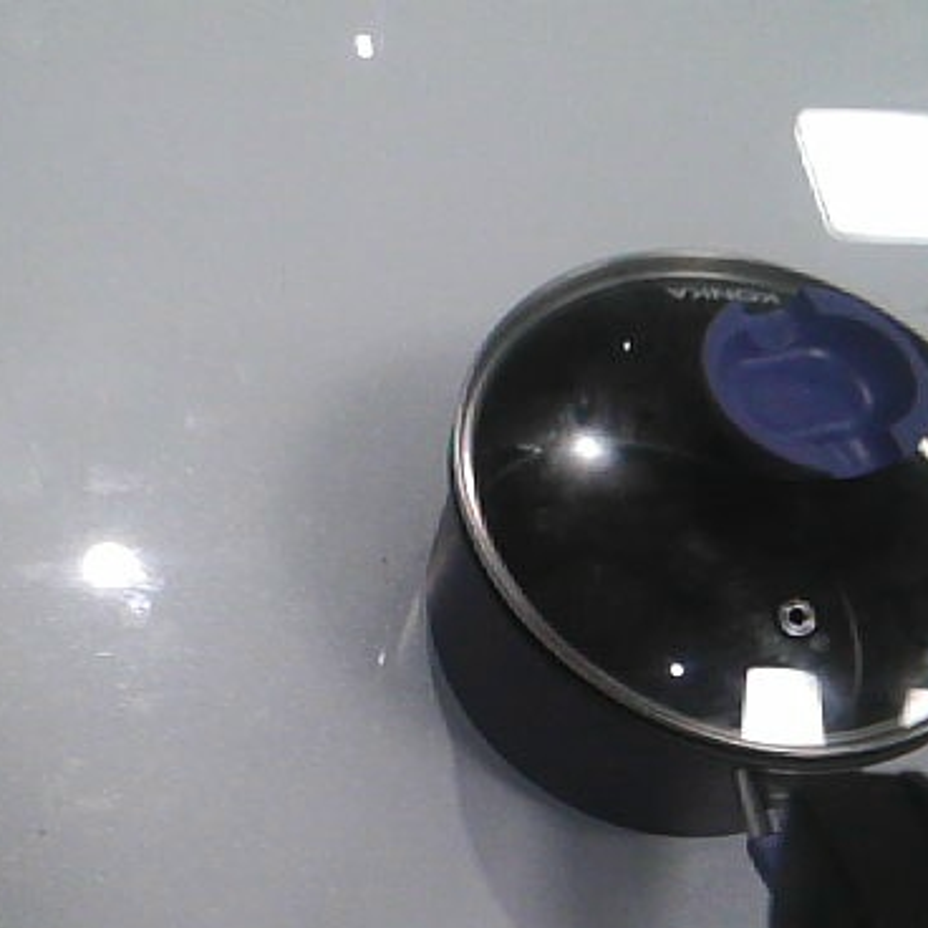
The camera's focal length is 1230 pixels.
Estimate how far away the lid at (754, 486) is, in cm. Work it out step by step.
True span: about 13.1 cm
Endpoints: (641, 713), (850, 296)
Apparent span = sqrt((850 - 641)^2 + (713 - 296)^2) = 466 px
Distance = focal length * true span / apparent span = 1230 * 13.1 / 466 = 34.6 cm
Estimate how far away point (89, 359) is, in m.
0.47
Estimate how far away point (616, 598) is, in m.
0.34
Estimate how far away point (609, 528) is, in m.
0.35
